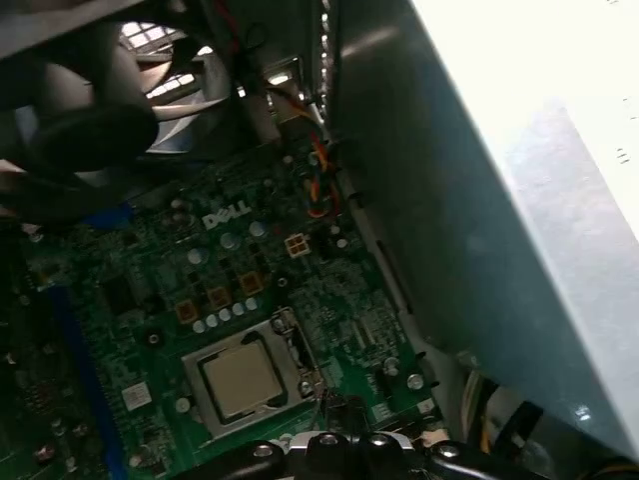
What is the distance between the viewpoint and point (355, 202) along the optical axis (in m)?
0.226

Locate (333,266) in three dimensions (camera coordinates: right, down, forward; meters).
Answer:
(0.008, 0.012, 0.215)

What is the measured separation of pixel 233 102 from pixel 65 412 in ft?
0.520

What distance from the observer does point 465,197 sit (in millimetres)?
94

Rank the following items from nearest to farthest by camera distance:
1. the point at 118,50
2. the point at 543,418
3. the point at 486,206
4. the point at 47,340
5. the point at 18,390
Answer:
the point at 486,206, the point at 118,50, the point at 18,390, the point at 47,340, the point at 543,418

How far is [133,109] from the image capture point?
115 millimetres

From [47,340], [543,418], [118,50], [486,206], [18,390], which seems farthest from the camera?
[543,418]

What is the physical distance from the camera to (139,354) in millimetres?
209

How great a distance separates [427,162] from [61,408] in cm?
18.9

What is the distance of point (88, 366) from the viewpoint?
20.5 cm

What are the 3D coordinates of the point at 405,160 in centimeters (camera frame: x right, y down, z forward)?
(2.7, -2.7, 12.4)

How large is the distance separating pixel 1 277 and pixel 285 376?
0.140m

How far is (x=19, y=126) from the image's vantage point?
10.7 cm

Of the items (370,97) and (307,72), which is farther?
(307,72)

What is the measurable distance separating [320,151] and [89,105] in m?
0.128

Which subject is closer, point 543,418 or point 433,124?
point 433,124

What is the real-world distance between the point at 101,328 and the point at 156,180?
97 mm

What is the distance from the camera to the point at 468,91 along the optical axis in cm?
7.7

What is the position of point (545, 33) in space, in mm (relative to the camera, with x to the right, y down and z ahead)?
(45, -42, 77)

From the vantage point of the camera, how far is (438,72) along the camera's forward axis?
81 mm

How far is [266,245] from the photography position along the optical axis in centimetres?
21.5

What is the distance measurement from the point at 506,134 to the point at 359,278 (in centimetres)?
14.5

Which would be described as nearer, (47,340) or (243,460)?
(243,460)
